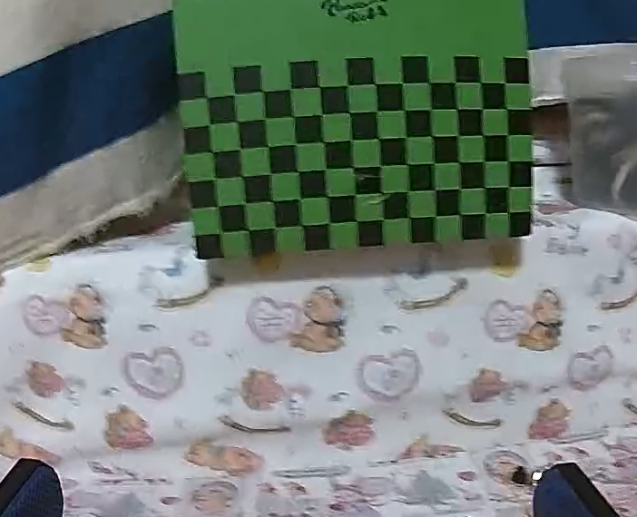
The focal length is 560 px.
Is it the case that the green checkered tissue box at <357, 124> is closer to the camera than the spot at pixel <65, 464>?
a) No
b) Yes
b
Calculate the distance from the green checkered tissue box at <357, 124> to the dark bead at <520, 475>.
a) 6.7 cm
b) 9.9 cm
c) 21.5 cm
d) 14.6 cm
c
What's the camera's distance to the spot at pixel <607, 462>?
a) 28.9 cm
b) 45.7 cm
a
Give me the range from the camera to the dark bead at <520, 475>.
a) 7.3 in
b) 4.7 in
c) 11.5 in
c
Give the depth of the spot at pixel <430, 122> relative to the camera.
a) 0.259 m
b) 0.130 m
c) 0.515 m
a
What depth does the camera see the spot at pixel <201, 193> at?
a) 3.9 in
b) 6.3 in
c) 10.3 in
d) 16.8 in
c
